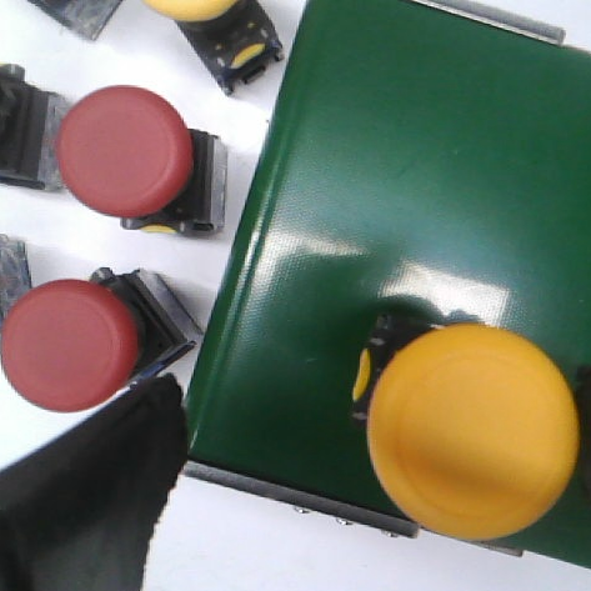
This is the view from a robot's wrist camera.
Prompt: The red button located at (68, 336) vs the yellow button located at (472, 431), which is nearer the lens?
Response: The yellow button, by the look of it.

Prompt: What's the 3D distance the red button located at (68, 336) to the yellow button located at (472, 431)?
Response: Somewhere around 12.6 centimetres.

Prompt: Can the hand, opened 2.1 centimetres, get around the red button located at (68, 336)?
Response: No.

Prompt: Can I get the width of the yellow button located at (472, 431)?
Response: Roughly 3.8 centimetres.

